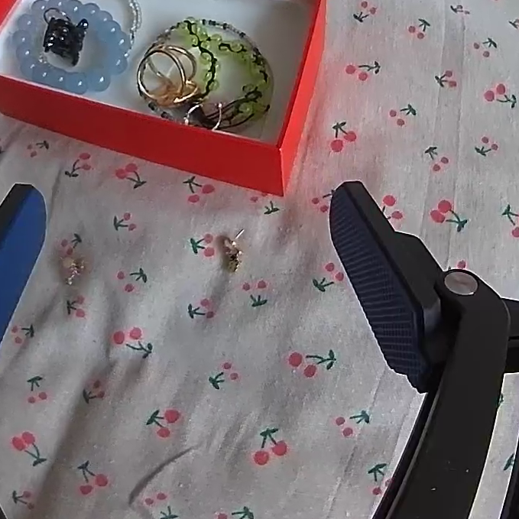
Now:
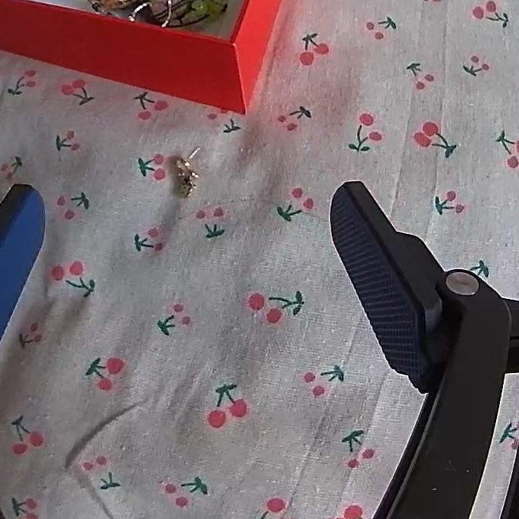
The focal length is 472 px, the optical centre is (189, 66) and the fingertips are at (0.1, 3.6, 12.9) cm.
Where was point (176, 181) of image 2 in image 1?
[224, 258]
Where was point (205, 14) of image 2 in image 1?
[251, 115]
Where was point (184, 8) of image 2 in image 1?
[233, 110]
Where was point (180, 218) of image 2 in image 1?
[229, 290]
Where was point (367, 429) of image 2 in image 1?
[389, 462]
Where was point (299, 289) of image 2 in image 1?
[332, 348]
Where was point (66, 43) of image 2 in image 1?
[121, 134]
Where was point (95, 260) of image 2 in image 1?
[152, 326]
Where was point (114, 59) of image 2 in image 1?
[167, 150]
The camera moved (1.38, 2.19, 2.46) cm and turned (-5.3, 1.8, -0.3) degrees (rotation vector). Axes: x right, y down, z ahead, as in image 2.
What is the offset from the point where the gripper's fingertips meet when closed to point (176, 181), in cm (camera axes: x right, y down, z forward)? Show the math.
In image 1: (224, 258)
Lens distortion: too large to triangulate
Depth ≈ 18.1 cm
Right of the camera = (x − centre x) × depth ÷ focal length = (176 − 189) × 18.1 ÷ 472 = -0.5 cm
Down from the camera = (y − centre y) × depth ÷ focal length = (181 − 66) × 18.1 ÷ 472 = 4.4 cm
Offset = (right, down, depth) − fingertips = (-0.5, 4.4, 18.1) − (0.1, 3.6, 12.9) = (-0.6, 0.8, 5.2) cm
If I closed now, would that point be between the fingertips? no
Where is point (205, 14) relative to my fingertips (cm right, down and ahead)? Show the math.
In image 1: (251, 115)
Lens distortion: small
Without the rotation = (251, 115) rotated by (5.3, -1.8, 0.3) degrees = (236, 71)
Shift in y = 71 − 14 = 57 px
Pixels from centre = 71 − 66 = 5 px
Depth = (focal length × move down − pixels from centre × move ahead) ÷ shift = (472 × 2.19 − 5 × 2.46) ÷ 57 = (1033.68 − 12.3) ÷ 57 = 1021.38 ÷ 57 = 17.9 cm
Right of the camera = (x − centre x) × depth ÷ focal length = (205 − 189) × 17.9 ÷ 472 = 0.6 cm
Down from the camera = (y − centre y) × depth ÷ focal length = (14 − 66) × 17.9 ÷ 472 = -2.0 cm
Offset = (right, down, depth) − fingertips = (0.6, -2.0, 17.9) − (0.1, 3.6, 12.9) = (0.5, -5.6, 5.0) cm
If I closed now, would that point be between the fingertips? no
